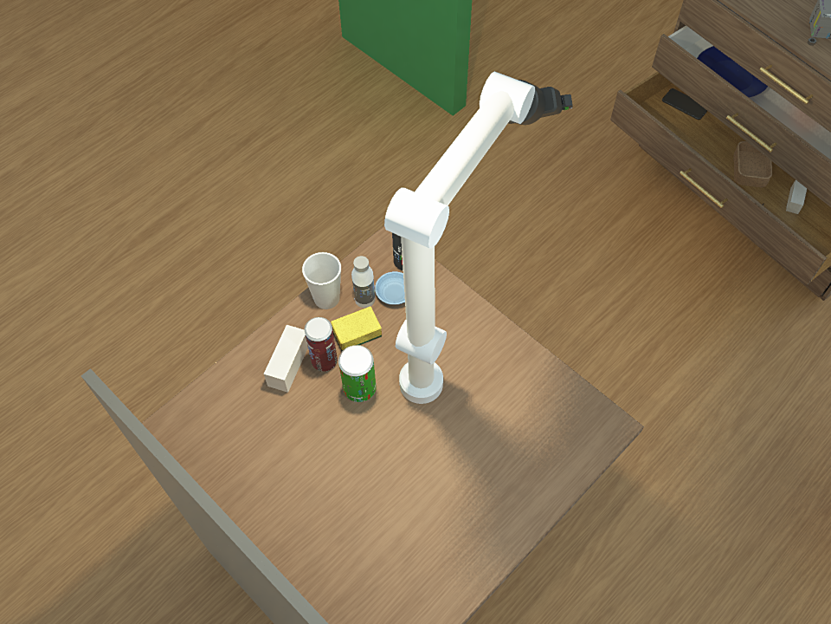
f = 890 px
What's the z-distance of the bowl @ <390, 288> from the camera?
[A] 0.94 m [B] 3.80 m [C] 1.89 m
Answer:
[C]
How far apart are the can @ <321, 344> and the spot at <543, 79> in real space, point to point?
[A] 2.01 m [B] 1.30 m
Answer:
[A]
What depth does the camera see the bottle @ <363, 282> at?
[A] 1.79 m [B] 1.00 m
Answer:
[A]
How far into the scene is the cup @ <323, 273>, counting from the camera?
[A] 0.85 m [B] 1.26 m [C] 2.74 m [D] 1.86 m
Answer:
[D]
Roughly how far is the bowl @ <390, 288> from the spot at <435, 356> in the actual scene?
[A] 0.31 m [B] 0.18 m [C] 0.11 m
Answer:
[A]
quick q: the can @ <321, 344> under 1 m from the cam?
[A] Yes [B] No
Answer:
[B]
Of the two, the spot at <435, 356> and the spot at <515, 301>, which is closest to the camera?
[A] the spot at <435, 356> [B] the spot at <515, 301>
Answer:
[A]
